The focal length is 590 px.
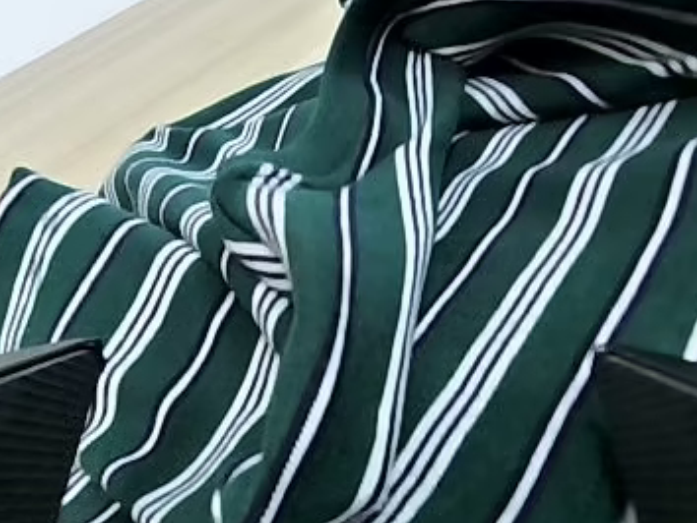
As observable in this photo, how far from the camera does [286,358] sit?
11.4 cm

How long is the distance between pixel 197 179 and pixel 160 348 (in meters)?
0.07

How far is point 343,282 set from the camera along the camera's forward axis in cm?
12.1

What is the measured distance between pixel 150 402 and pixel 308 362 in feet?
0.17

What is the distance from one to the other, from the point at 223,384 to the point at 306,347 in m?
0.04

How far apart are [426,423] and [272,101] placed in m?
0.19

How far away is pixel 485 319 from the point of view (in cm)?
13.1

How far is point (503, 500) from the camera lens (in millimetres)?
100

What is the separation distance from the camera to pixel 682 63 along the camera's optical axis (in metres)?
0.18

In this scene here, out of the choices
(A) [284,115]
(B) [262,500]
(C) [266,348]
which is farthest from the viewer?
(A) [284,115]

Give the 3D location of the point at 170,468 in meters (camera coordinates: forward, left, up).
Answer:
(0.127, 0.039, -0.046)

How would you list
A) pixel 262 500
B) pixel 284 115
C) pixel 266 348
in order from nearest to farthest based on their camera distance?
pixel 262 500 → pixel 266 348 → pixel 284 115

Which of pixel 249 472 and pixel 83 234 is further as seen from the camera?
pixel 83 234

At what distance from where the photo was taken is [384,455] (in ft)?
0.35

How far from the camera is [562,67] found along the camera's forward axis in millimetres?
188

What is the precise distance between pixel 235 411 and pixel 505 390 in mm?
59

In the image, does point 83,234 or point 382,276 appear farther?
point 83,234

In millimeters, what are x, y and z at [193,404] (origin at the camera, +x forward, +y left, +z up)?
(137, 37, -34)

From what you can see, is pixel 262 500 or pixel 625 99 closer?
pixel 262 500

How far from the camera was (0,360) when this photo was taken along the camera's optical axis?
7.5 cm

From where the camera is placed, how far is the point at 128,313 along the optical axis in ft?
0.51

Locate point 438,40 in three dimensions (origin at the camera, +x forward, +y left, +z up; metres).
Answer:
(0.191, -0.028, 0.068)
